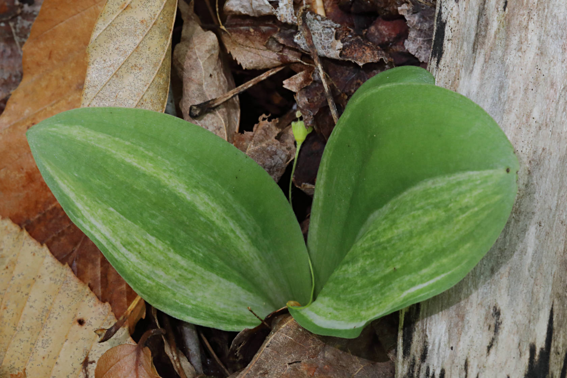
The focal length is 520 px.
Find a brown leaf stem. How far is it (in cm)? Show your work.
Location: (317, 61)
Edges: (300, 9), (336, 120)
Size in pixels = √((336 - 300)² + (120 - 9)²) = 117 px
Physical size ≈ 4.2 cm
Depth = focal length × physical size / size in pixels = 520 × 4.2 / 117 = 18.7 cm
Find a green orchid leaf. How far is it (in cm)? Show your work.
Location: (177, 212)
Edges: (43, 121), (306, 302)
Size in pixels = √((306 - 43)² + (302 - 121)²) = 319 px
Physical size ≈ 8.3 cm
Depth = focal length × physical size / size in pixels = 520 × 8.3 / 319 = 13.5 cm
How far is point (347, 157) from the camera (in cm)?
13.4
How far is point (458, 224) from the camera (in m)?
0.111
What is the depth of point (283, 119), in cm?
20.2
